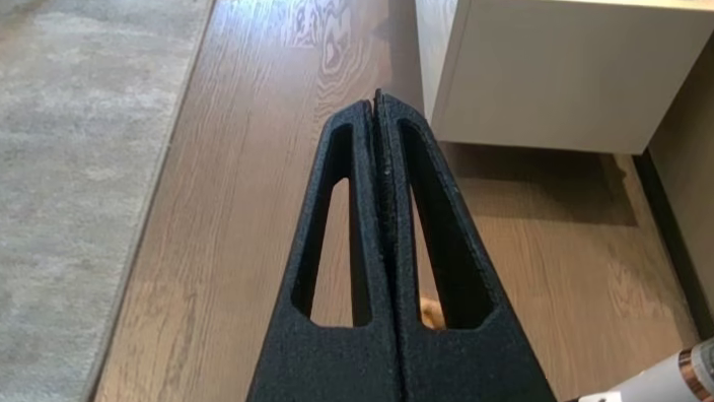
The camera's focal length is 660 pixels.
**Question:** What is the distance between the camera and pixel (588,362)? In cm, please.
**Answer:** ~101.0 centimetres

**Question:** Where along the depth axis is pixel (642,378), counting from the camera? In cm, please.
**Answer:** ~81.2 centimetres

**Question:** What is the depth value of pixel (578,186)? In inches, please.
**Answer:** ~49.0 inches

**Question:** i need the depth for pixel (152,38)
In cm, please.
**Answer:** ~139.2 centimetres

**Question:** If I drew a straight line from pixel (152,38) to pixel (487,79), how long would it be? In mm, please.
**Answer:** ~773 millimetres

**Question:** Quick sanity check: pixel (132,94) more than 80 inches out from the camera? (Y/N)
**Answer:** N

